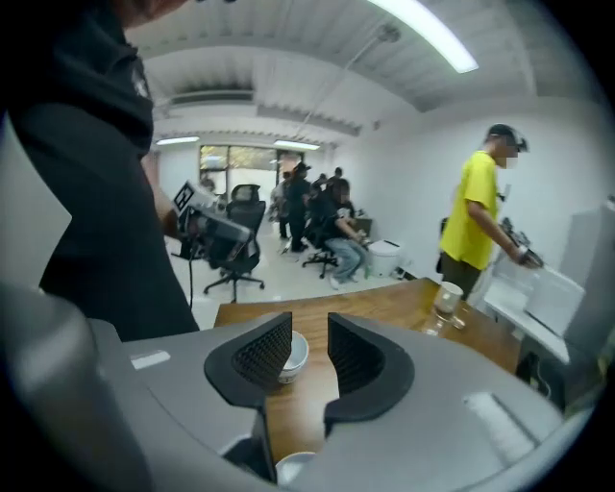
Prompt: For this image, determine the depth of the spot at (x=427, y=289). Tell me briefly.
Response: Measured from the camera, the spot at (x=427, y=289) is 0.57 m away.

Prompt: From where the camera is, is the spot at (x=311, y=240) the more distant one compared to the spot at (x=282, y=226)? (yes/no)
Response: No

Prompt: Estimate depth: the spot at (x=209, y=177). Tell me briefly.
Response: Seen from the camera, the spot at (x=209, y=177) lies at a depth of 3.61 m.

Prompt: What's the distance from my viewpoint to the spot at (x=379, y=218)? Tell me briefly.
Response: The distance between the lens and the spot at (x=379, y=218) is 2.70 m.

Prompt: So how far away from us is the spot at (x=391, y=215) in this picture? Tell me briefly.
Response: From where the picture was taken, the spot at (x=391, y=215) is about 2.40 m away.

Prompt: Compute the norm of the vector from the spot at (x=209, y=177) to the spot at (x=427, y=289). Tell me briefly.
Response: The real-world distance between the spot at (x=209, y=177) and the spot at (x=427, y=289) is approximately 5.15 m.

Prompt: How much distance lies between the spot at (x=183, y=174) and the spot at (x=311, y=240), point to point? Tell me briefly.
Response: The distance of the spot at (x=183, y=174) from the spot at (x=311, y=240) is about 4.18 m.

